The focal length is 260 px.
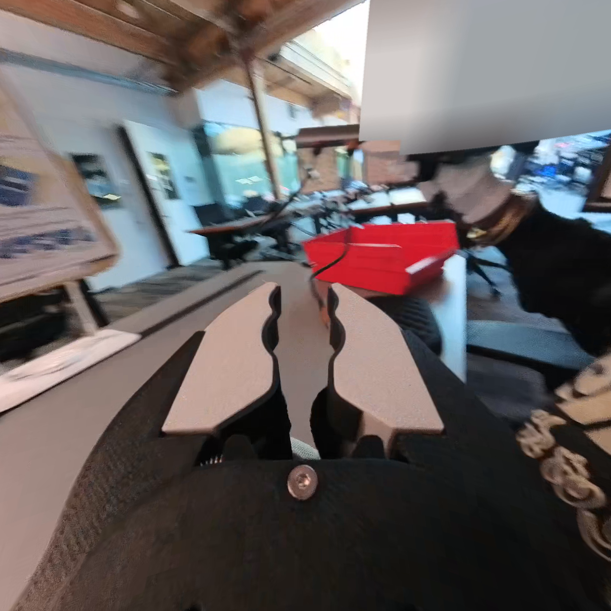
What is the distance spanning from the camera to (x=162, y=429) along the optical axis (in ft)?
0.20

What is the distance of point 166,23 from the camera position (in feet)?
12.34

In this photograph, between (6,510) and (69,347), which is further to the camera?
(69,347)

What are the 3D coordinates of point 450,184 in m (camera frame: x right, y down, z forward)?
(0.166, -0.139, 0.294)

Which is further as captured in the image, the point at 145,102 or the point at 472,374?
the point at 145,102

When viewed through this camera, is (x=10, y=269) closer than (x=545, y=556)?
No

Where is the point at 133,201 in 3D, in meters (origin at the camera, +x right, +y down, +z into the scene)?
(-2.954, -1.784, 4.402)

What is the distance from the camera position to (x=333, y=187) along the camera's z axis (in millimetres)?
1540

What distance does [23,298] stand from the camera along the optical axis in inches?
50.42

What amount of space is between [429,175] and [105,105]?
5.72m

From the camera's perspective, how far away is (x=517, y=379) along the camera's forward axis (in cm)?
116.2

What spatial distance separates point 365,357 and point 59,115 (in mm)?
5512

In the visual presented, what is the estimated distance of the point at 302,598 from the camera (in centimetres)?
3.7

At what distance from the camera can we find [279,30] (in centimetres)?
364.5

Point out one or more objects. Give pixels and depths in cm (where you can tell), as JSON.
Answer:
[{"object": "grey table", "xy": [99, 413], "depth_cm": 33.4}, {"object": "red bin", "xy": [396, 261], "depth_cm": 46.5}, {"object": "black cable", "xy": [333, 261]}]

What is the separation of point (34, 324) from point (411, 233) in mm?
2035

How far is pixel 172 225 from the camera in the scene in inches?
190.65

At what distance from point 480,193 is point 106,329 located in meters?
0.76
